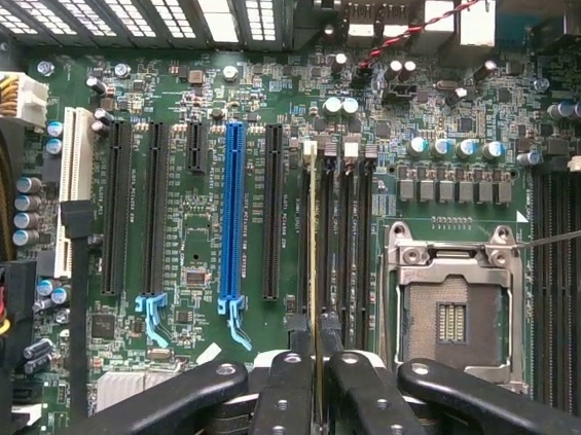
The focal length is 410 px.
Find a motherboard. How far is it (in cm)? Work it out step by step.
Location: (205, 156)
Endpoints: (16, 241), (539, 236)
Apparent span = √((539 − 16)² + (241 − 236)²) = 523 px
Real span ≈ 27.3 cm
Distance from the camera = focal length × real span ÷ apparent span = 410 × 27.3 ÷ 523 = 21.4 cm
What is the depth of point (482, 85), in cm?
22.1
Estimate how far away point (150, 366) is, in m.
0.210
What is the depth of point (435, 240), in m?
0.215
